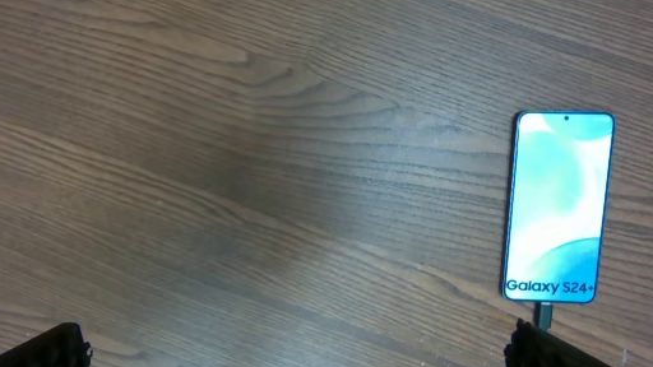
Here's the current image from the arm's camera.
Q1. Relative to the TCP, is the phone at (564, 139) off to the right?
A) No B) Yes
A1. B)

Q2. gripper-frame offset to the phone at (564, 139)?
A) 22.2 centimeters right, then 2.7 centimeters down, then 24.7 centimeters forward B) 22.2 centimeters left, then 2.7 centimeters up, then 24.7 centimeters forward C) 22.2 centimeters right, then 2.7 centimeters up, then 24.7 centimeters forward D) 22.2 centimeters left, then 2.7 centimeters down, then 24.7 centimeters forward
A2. A)

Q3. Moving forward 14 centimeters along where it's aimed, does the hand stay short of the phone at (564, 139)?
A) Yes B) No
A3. A)

